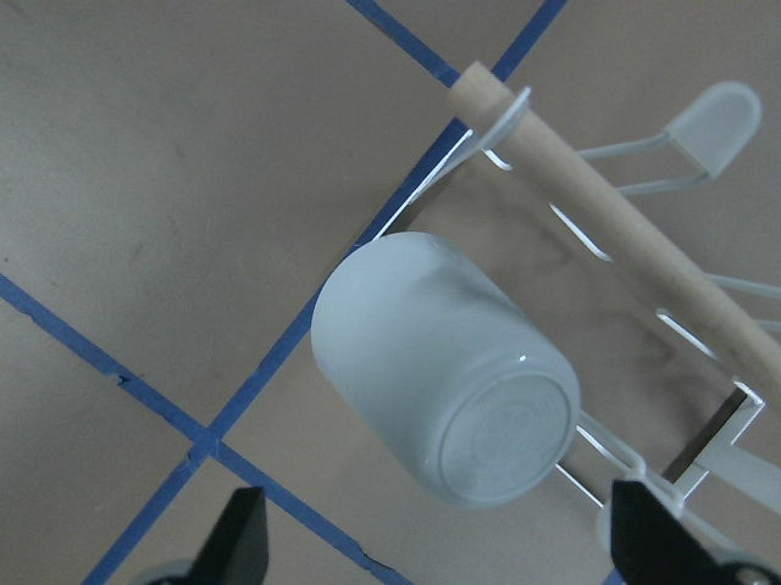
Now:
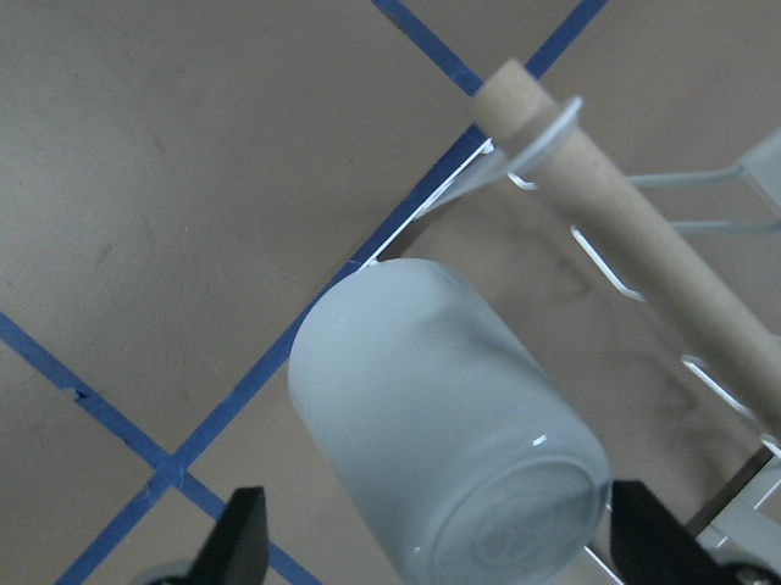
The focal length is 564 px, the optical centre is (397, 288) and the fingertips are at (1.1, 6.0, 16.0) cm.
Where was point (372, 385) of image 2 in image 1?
[384, 333]
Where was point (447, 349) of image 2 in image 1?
[442, 298]
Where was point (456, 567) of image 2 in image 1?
[459, 465]
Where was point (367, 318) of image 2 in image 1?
[377, 281]
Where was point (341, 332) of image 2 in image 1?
[355, 294]
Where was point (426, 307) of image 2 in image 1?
[424, 267]
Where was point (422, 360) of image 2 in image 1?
[422, 308]
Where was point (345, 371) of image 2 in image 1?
[361, 324]
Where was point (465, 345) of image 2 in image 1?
[456, 294]
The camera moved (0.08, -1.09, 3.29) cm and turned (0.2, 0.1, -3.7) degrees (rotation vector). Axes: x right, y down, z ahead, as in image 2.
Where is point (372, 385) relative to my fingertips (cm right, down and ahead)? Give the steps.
Same point in image 1: (384, 333)
Lens distortion: small
Corrected for the turn = (384, 333) rotated by (-0.2, -0.1, 3.7) degrees = (380, 334)
Parallax in y = 334 − 385 = -51 px
Pixels from centre = 334 − 288 = 46 px
Depth = (focal length × move down − pixels from centre × move ahead) / parallax = (564 × (-1.09) − 46 × 3.29) / (-51) = (-614.76 − 151.34) / (-51) = -766.1 / (-51) = 15.0 cm
Right of the camera = (x − centre x) × depth / focal length = (372 − 397) × 15.0 / 564 = -0.7 cm
Down from the camera = (y − centre y) × depth / focal length = (385 − 288) × 15.0 / 564 = 2.6 cm
Offset = (right, down, depth) − fingertips = (-0.7, 2.6, 15.0) − (1.1, 6.0, 16.0) = (-1.8, -3.4, -1.0) cm
Is that point where the fingertips would close? no
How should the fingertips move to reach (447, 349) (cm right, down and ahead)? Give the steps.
Same point in image 1: (442, 298)
Lens distortion: small
Corrected for the turn = (442, 298) rotated by (-0.2, -0.1, 3.7) degrees = (440, 303)
Parallax in y = 303 − 349 = -46 px
Pixels from centre = 303 − 288 = 15 px
Depth = (focal length × move down − pixels from centre × move ahead) / parallax = (564 × (-1.09) − 15 × 3.29) / (-46) = (-614.76 − 49.35) / (-46) = -664.11 / (-46) = 14.4 cm
Right of the camera = (x − centre x) × depth / focal length = (447 − 397) × 14.4 / 564 = 1.3 cm
Down from the camera = (y − centre y) × depth / focal length = (349 − 288) × 14.4 / 564 = 1.6 cm
Offset = (right, down, depth) − fingertips = (1.3, 1.6, 14.4) − (1.1, 6.0, 16.0) = (0.2, -4.4, -1.6) cm
Is that point where the fingertips would close? no
